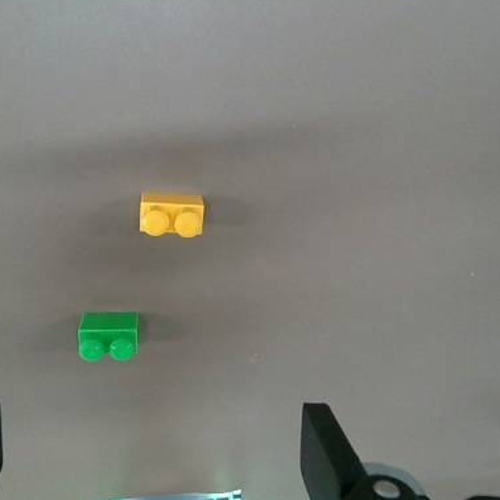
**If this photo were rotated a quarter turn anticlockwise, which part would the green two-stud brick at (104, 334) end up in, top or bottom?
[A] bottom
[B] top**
A

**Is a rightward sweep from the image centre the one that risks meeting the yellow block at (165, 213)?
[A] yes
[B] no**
B

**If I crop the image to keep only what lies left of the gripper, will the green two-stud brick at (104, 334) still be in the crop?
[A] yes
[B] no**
A

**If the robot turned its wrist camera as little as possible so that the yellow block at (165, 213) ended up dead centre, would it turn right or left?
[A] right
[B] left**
B

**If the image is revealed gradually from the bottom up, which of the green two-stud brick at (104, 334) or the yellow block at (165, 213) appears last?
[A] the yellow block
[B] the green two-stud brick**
A

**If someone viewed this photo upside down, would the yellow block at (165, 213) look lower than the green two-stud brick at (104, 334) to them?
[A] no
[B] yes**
B

